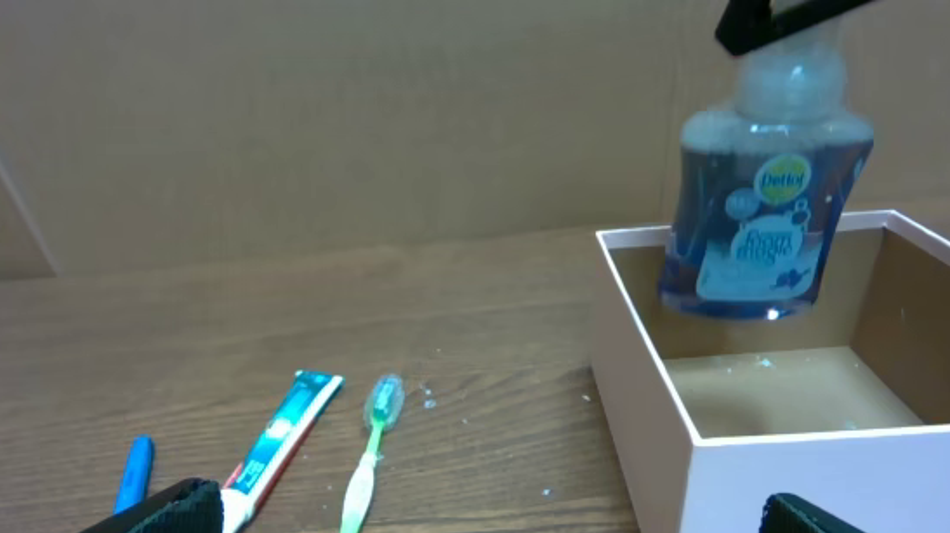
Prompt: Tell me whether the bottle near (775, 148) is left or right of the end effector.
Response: Right

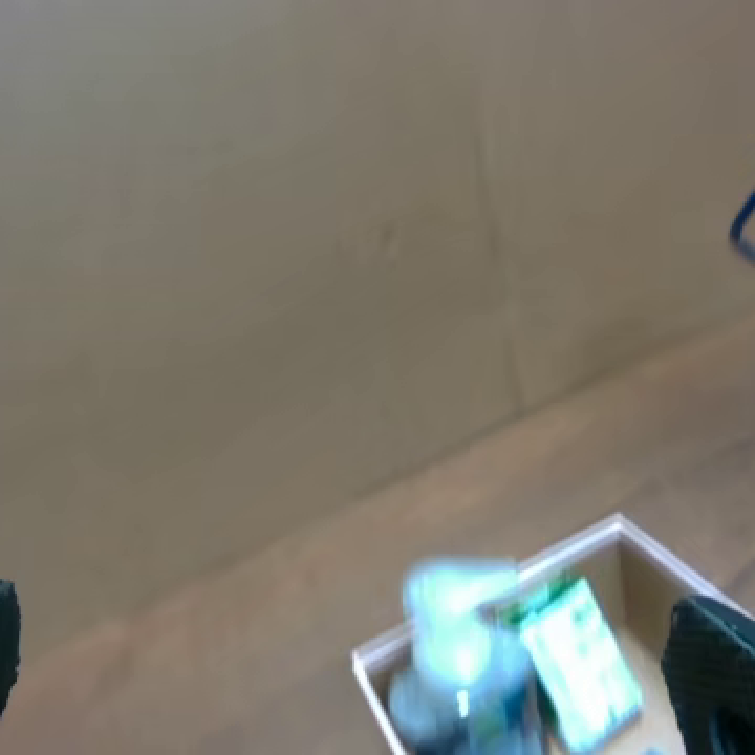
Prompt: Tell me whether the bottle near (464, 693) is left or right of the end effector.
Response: Right

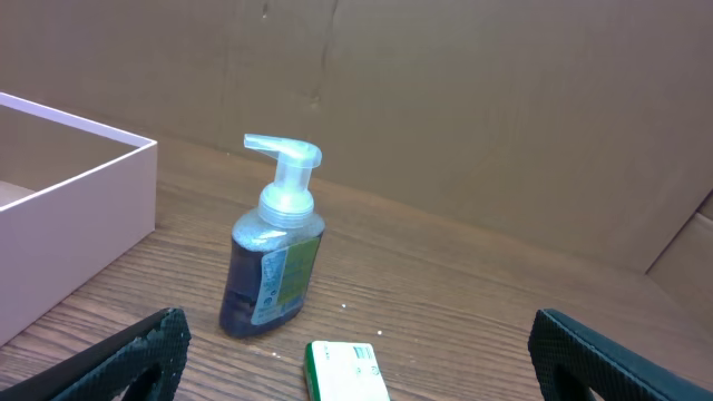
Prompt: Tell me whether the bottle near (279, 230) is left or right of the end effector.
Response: Left

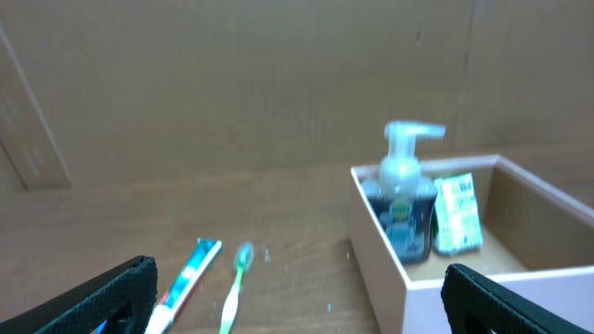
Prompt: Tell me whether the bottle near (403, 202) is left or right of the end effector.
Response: Right

